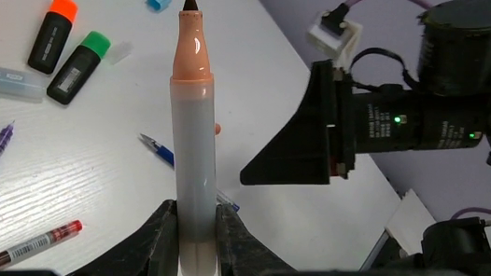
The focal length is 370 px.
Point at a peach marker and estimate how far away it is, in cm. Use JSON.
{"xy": [192, 80], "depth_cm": 10.9}
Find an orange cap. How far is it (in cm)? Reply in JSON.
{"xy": [62, 6], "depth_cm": 38.8}
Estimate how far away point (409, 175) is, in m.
0.728
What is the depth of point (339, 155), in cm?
30.2
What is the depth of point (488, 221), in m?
0.417
